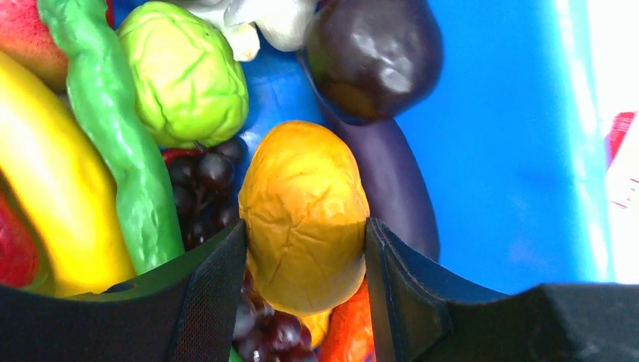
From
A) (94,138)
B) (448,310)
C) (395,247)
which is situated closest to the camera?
(448,310)

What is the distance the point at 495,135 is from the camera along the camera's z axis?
0.449 feet

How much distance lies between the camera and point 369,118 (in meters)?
0.148

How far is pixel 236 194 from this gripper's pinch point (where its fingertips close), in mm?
72

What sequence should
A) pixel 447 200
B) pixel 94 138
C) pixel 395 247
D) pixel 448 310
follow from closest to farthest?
1. pixel 448 310
2. pixel 395 247
3. pixel 94 138
4. pixel 447 200

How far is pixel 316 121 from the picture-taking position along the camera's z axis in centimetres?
21.5

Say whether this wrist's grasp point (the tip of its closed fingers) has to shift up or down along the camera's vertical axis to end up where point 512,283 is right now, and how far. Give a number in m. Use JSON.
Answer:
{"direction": "down", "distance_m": 0.030}

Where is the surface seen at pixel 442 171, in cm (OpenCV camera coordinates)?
(6.7, -0.8, 18.3)

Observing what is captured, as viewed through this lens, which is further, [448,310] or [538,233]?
[538,233]

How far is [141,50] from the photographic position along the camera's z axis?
0.447ft

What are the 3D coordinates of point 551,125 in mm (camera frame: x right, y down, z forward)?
(79, -21, 111)

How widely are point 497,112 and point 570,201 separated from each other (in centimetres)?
4.3

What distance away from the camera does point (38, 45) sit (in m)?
0.130

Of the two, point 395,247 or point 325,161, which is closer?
point 395,247

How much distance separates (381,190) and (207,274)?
0.376 feet

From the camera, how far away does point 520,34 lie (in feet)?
0.364

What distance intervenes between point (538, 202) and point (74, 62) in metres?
0.185

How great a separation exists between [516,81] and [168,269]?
0.131 metres

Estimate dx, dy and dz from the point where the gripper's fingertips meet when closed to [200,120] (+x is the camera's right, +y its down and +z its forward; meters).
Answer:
(-0.050, -0.049, 0.002)

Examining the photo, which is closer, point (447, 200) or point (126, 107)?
point (126, 107)

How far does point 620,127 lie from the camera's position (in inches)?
9.85

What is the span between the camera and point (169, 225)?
0.140 metres

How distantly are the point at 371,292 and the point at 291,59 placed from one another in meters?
0.146

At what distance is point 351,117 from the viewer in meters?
0.150

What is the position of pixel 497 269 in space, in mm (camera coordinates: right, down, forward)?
(90, 43, 166)

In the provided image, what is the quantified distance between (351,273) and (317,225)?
0.031 meters

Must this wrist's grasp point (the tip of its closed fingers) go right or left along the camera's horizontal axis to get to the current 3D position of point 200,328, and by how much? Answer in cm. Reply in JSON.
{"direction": "left", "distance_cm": 2.6}
